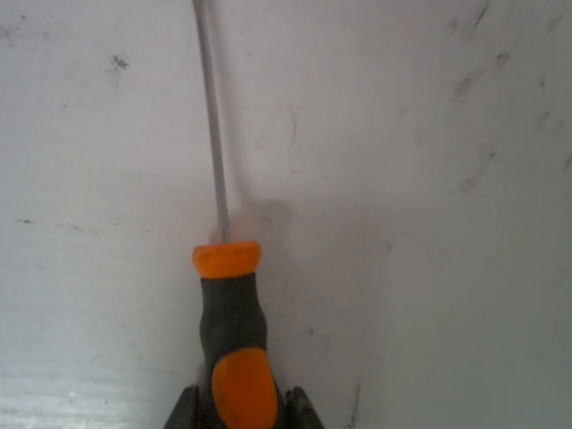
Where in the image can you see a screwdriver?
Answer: 232,322
